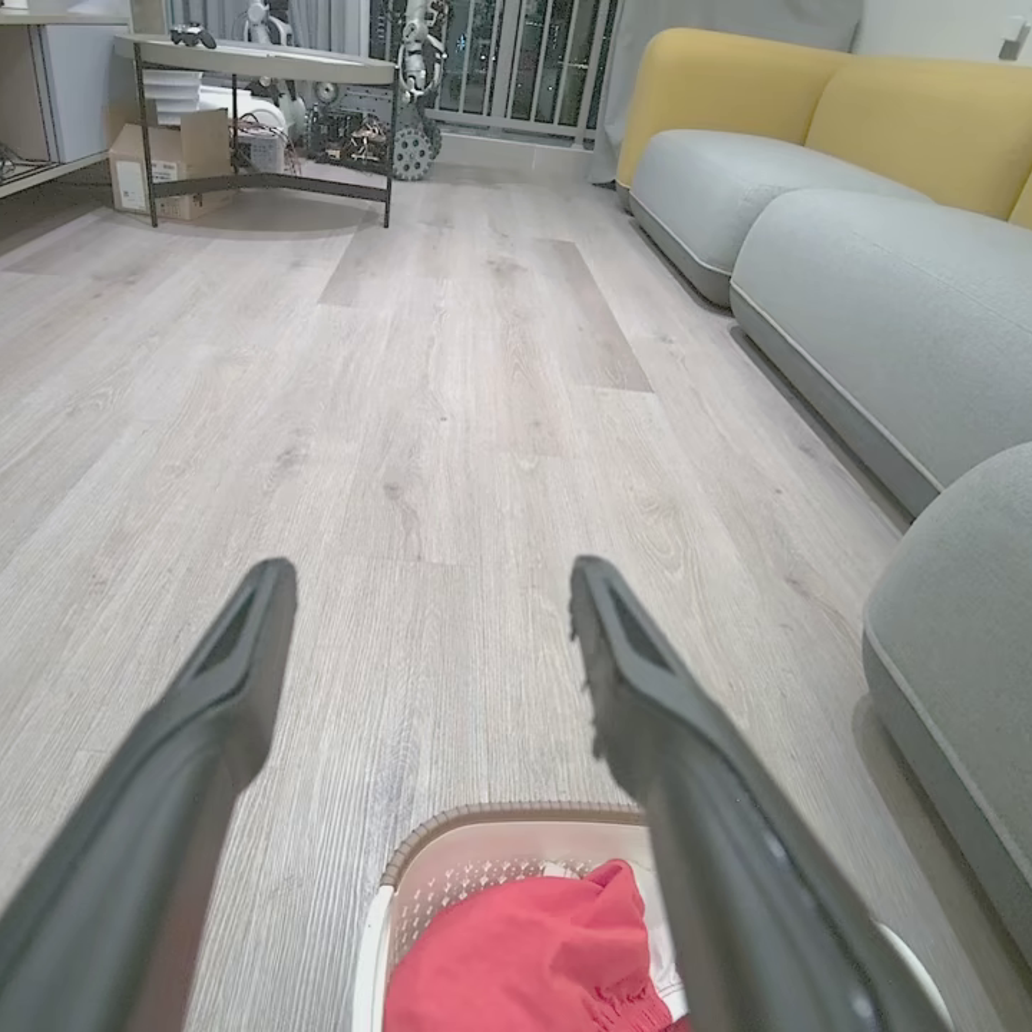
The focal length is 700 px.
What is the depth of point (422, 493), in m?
1.04
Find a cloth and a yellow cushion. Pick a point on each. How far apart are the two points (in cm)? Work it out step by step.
Cloth: at (522, 962), depth ≈ 40.5 cm
Yellow cushion: at (943, 123), depth ≈ 186.7 cm
Difference across the image ≈ 184.8 cm
Depth difference = 186.7 - 40.5 = 146.2 cm
Distance = √(difference across the image² + depth difference²) = √(184.8² + 146.2²) = 235.6 cm
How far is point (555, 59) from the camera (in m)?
3.59
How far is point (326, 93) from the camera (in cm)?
324.6
